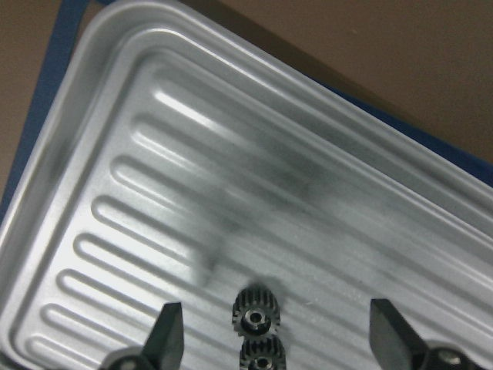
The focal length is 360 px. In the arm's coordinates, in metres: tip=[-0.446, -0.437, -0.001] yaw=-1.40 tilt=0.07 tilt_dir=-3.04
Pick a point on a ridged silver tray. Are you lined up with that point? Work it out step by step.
Ridged silver tray: at (154, 154)
Spot straight below the gripper: (274, 314)
Gap right in the picture ~ -0.050 m
Gap up in the picture ~ 0.073 m
Picture right, in the arm's axes = (cos(yaw), sin(yaw)) = (cos(-1.40), sin(-1.40)) = (0.170, -0.985)
Picture up, in the arm's axes = (-sin(yaw), cos(yaw)) = (0.985, 0.170)
Move = gap right * picture right + gap up * picture up = -0.050 * (0.170, -0.985) + 0.073 * (0.985, 0.170) = (0.063, 0.062) m
Goal = tip + move = (-0.446, -0.437) + (0.063, 0.062) = (-0.383, -0.375) m
Length of the move = sqrt(0.063**2 + 0.062**2) = 0.088 m
Lined up (within 0.02 m)? 0.088 >= 0.02, so no
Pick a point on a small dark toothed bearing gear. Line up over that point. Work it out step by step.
Small dark toothed bearing gear: at (255, 314)
Spot straight below the gripper: (274, 314)
Gap right in the picture ~ -0.008 m
Gap up in the picture ~ -0.001 m
Picture right, in the arm's axes = (cos(yaw), sin(yaw)) = (cos(-1.40), sin(-1.40)) = (0.170, -0.985)
Picture up, in the arm's axes = (-sin(yaw), cos(yaw)) = (0.985, 0.170)
Move = gap right * picture right + gap up * picture up = -0.008 * (0.170, -0.985) + (-0.001) * (0.985, 0.170) = (-0.002, 0.008) m
Goal = tip + move = (-0.446, -0.437) + (-0.002, 0.008) = (-0.448, -0.429) m
Length of the move = sqrt((-0.002)**2 + 0.008**2) = 0.008 m
Already lined up (within 0.02 m)? 0.008 < 0.02, so yes
